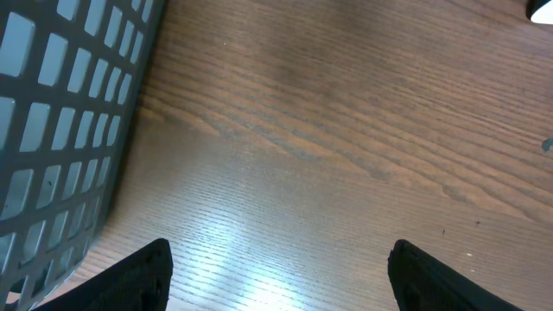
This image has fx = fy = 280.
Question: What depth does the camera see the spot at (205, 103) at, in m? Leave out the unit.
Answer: 0.289

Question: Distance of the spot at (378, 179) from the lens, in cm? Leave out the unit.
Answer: 29.5

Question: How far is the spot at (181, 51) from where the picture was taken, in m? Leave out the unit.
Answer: 0.287

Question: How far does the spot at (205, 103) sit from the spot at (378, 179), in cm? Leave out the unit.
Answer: 19.7

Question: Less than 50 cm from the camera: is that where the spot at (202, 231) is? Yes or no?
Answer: Yes

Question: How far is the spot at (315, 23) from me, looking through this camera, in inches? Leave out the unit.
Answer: 11.3

